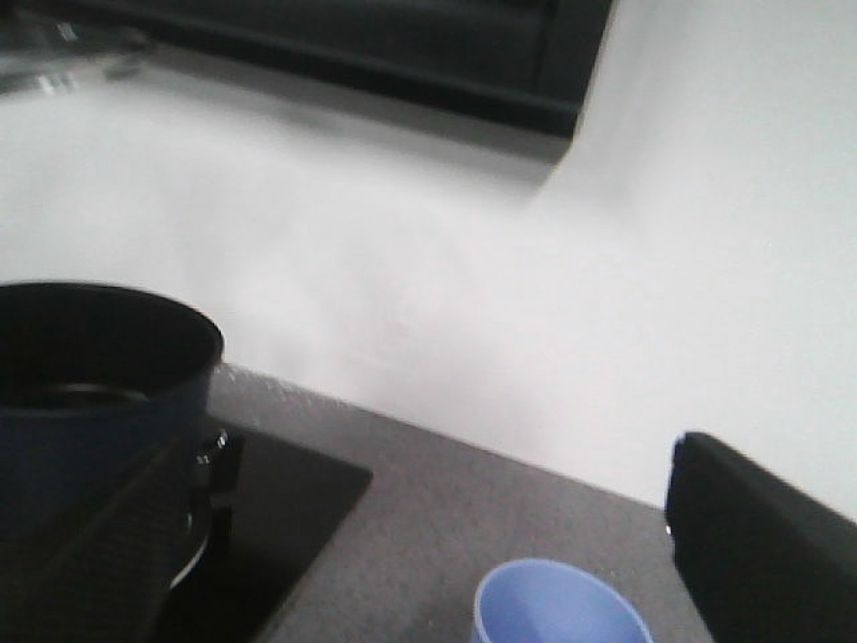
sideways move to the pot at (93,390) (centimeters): left by 23
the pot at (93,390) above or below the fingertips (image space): above
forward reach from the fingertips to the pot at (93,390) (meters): 0.31
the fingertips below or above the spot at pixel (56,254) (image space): below
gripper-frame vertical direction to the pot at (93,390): down
